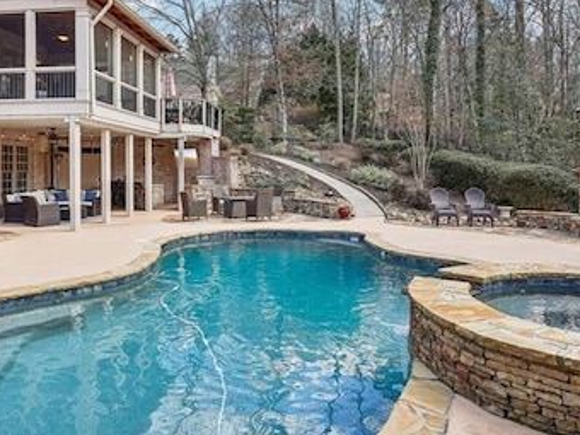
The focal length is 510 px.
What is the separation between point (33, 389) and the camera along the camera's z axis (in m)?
4.50

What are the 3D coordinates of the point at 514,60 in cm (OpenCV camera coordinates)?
(833, -590, 1901)

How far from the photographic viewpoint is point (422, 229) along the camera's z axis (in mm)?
12628

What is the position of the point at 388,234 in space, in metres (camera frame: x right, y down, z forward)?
(2.18, 0.34, 11.67)

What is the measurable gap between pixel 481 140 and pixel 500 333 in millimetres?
16374

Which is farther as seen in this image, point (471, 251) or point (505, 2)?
point (505, 2)

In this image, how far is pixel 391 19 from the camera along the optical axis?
81.2 feet

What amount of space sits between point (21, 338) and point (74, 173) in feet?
21.8

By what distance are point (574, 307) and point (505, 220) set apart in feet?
27.3

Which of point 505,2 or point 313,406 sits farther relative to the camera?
point 505,2

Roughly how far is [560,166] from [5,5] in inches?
625

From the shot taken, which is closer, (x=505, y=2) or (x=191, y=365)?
(x=191, y=365)

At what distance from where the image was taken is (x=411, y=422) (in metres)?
3.43

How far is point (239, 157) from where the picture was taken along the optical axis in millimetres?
19621

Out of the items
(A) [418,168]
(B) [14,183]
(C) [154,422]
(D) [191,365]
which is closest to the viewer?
(C) [154,422]

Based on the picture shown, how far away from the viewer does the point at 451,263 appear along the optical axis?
8.63m

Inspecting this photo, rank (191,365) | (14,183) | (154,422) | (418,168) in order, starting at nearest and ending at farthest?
(154,422), (191,365), (14,183), (418,168)

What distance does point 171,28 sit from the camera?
1006 inches

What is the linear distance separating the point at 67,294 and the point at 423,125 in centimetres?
1444

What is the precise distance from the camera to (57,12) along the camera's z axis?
11.3 metres

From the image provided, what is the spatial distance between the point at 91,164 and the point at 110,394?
14452 mm

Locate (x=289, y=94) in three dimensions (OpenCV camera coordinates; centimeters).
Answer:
(-7, -679, 2757)

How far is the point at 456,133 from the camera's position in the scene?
22182mm
